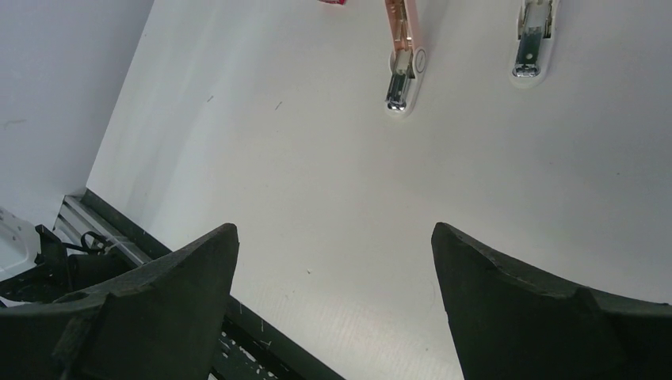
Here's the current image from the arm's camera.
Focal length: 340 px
> Give the pixel coordinates of a white stapler.
(530,39)
> Find a pink stapler. Give the pixel, then the depth in centimetres.
(402,59), 31 centimeters
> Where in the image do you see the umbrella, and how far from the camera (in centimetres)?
I'd need a view that shows the umbrella, and this one doesn't.
> For this image, is point (497,357) less than 4 centimeters away from the camera? Yes or no?
no
> Measure the straight-line distance from point (4,131) to point (421,176). No need to be exact. Reply in plain English.
roughly 75 centimeters
